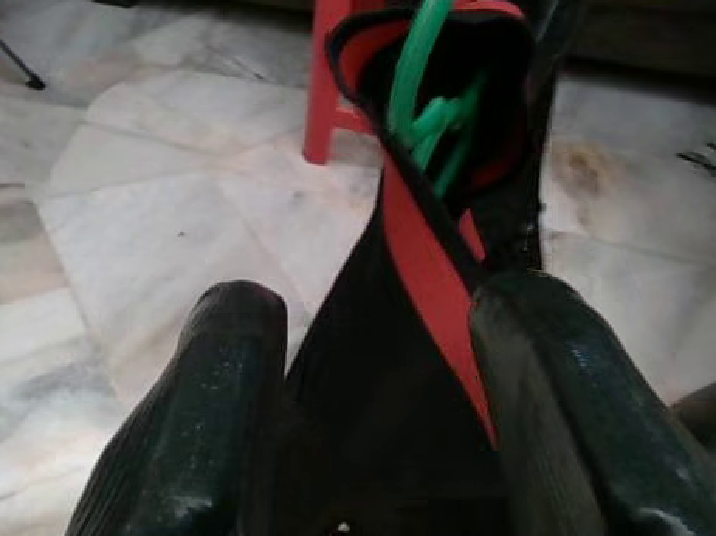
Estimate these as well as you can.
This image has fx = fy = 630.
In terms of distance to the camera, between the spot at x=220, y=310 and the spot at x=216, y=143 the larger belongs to the spot at x=216, y=143.
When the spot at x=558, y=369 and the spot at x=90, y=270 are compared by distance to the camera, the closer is the spot at x=558, y=369.
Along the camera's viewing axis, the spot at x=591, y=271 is 1.107 m out.
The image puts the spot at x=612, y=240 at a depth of 1.153 m.
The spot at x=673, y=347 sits 1.004 m from the camera.
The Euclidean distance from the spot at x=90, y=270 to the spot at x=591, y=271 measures 0.859 m.
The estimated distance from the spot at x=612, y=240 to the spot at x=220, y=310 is 1.172 m.
